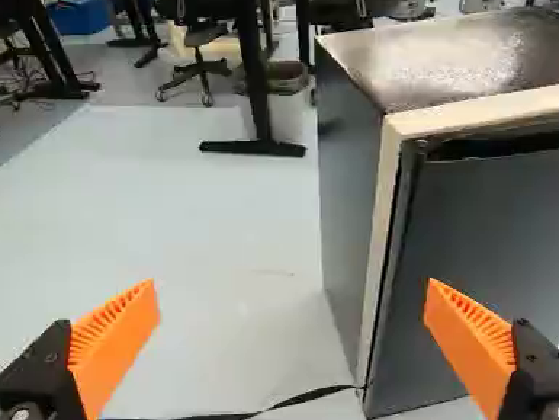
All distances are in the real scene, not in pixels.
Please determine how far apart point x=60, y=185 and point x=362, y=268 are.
About 1.73m, straight-line.

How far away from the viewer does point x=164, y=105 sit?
Point x=164, y=105 sits about 2.40m away.

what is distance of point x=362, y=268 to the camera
0.63m from the camera.

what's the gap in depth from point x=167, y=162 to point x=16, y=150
It's 0.28m deeper.

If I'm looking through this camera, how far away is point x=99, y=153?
It's about 2.00m away.

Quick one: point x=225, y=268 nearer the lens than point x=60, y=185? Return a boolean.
true

